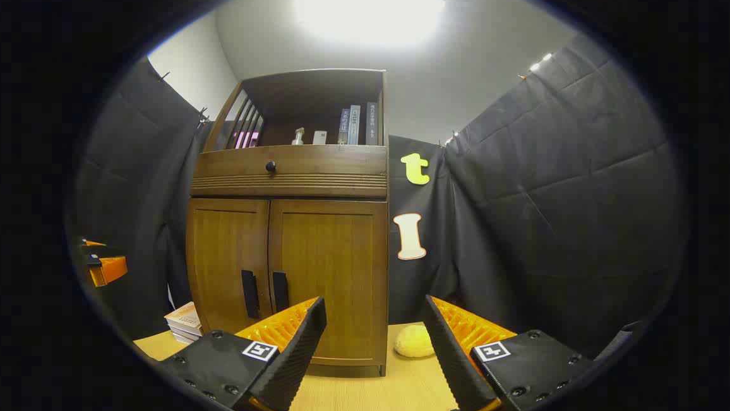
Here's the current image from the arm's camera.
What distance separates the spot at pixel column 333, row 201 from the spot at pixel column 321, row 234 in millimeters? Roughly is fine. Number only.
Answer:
87
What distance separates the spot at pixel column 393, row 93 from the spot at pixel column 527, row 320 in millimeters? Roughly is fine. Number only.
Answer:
1907
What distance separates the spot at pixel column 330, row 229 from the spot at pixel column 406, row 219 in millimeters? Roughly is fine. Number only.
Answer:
920
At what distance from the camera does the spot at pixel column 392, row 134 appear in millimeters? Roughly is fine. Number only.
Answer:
1542
